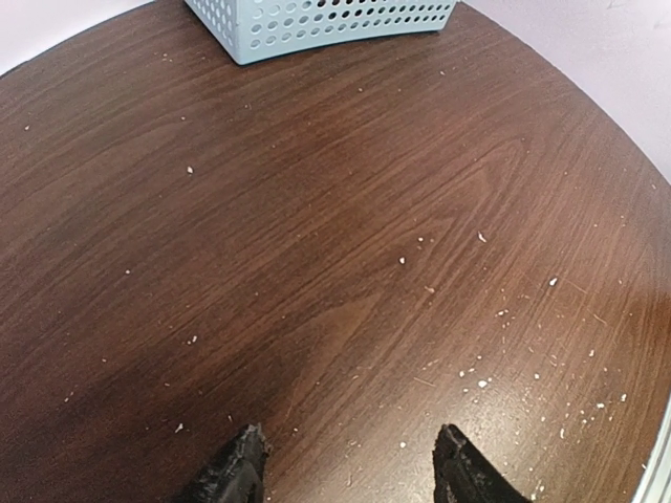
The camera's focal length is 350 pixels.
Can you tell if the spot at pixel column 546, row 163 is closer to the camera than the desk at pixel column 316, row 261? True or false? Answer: False
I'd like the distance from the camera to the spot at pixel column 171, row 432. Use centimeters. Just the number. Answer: 15.0
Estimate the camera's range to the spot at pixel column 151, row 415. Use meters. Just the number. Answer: 0.151
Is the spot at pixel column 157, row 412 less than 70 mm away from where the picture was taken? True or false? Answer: False
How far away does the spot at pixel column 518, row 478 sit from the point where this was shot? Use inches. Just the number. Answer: 6.7
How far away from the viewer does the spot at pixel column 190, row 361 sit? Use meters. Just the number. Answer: 0.168
